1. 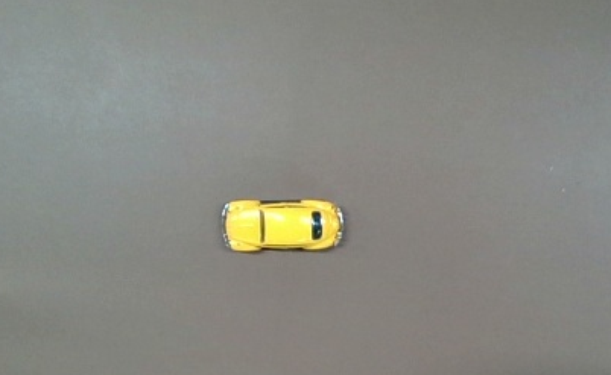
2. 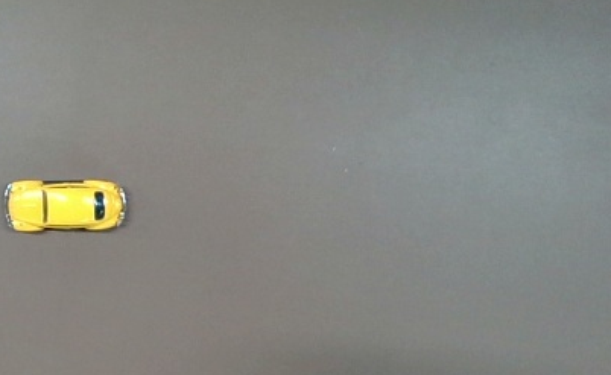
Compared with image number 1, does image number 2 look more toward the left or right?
right
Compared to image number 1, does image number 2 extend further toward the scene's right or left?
right
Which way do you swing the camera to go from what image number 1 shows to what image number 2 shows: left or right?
right
